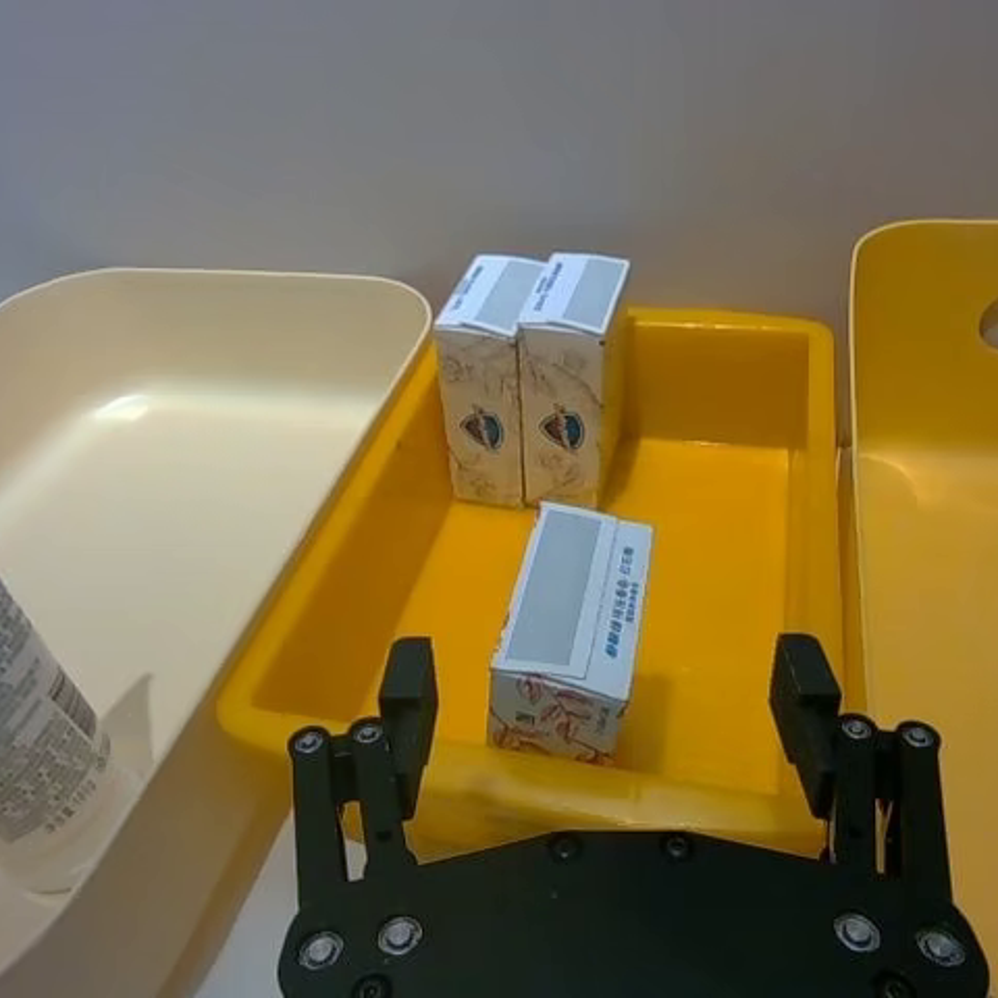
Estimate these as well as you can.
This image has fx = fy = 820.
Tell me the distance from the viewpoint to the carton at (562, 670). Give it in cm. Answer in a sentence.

Measured from the camera, the carton at (562, 670) is 20.1cm away.

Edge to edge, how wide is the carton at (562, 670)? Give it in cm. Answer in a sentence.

To grasp the carton at (562, 670), the gripper must open about 3.4cm.

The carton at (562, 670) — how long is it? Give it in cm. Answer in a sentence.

Judging from the image, the carton at (562, 670) is about 6.8cm long.

